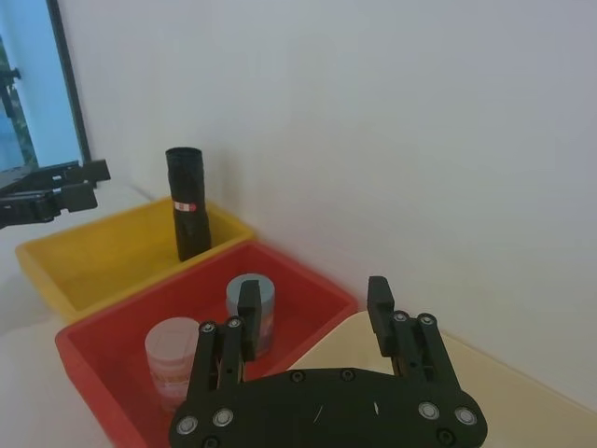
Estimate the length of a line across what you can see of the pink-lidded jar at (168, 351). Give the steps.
True size ≈ 6.9 cm
Opposite edges: (159, 397), (176, 318)
Size in the image = √((176 − 159)² + (397 − 318)²) = 81 px
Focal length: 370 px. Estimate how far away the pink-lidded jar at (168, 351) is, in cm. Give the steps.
Distance from the camera = focal length × true size / size in the image = 370 × 6.9 / 81 = 31.5 cm
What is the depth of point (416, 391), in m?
0.109
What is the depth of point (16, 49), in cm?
116.9
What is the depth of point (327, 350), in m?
0.337
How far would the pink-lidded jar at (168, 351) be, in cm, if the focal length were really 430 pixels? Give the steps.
Distance from the camera = focal length × true size / size in the image = 430 × 6.9 / 81 = 36.6 cm
